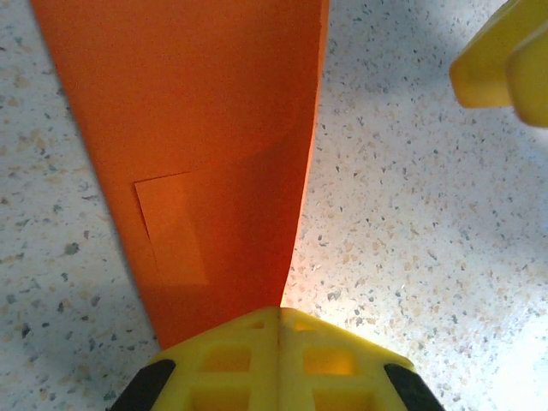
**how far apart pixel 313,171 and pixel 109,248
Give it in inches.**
approx. 3.1 inches

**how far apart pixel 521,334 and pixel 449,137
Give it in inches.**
approx. 4.1 inches

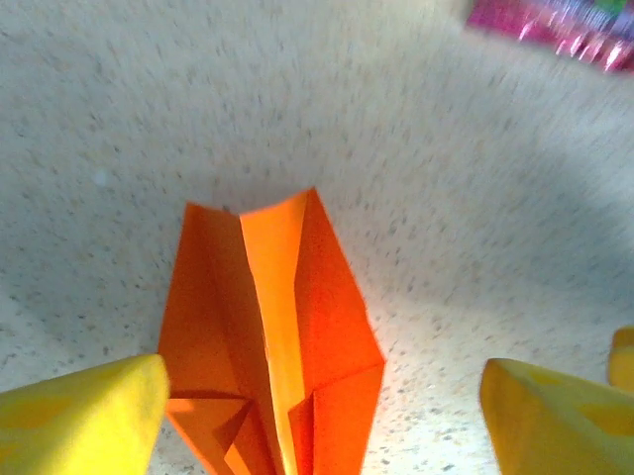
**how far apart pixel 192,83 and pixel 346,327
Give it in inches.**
approx. 6.8 inches

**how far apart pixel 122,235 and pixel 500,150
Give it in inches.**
approx. 9.3 inches

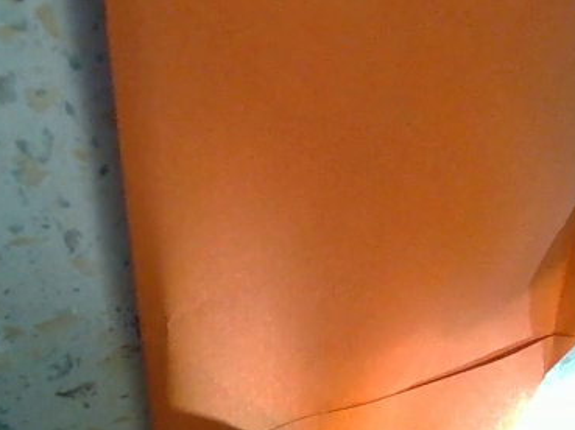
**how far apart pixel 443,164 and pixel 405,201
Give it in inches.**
approx. 0.4 inches

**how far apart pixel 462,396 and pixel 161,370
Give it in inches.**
approx. 2.6 inches

